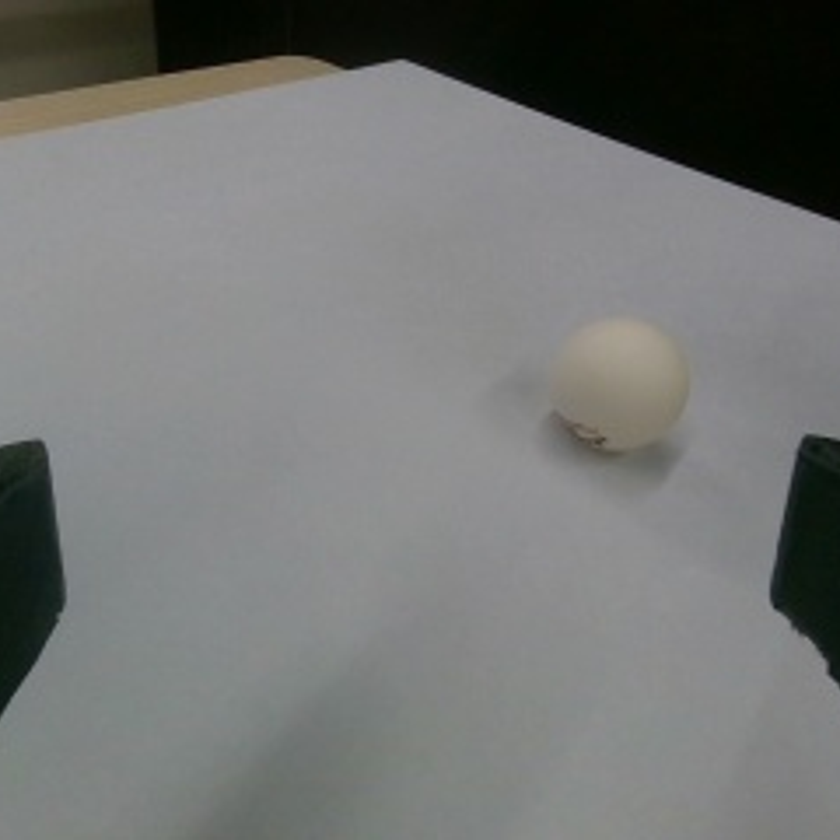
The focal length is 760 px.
The ball measures 38 millimeters across.
